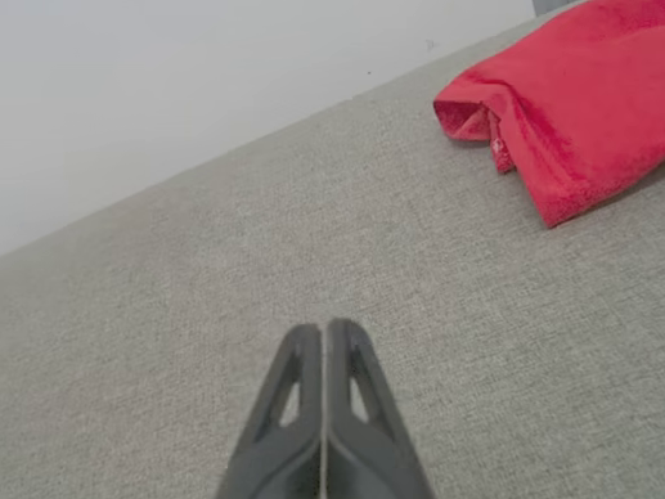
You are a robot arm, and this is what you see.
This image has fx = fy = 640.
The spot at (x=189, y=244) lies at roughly 345 mm from the camera.
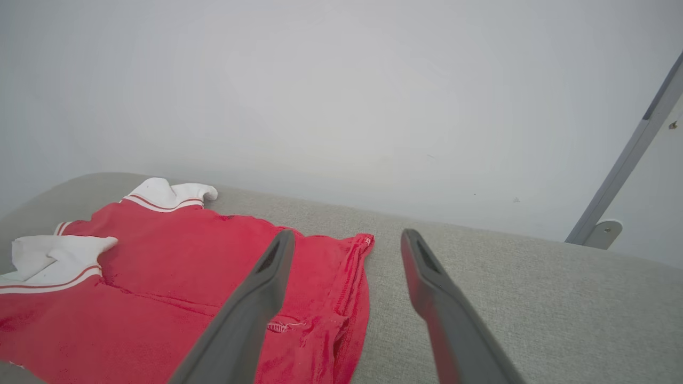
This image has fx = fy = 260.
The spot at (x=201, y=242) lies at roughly 321 mm from the camera.
